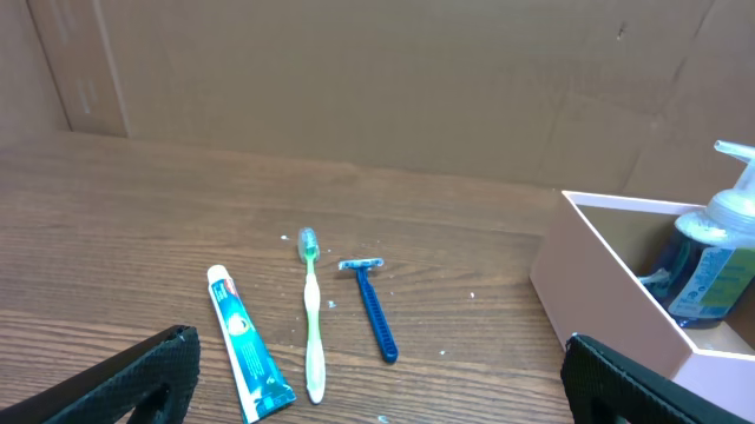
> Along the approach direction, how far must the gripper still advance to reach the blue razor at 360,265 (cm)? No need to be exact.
24
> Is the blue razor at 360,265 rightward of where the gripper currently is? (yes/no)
No
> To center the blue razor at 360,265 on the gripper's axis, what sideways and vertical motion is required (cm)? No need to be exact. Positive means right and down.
-2, 14
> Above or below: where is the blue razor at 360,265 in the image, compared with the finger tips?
Above
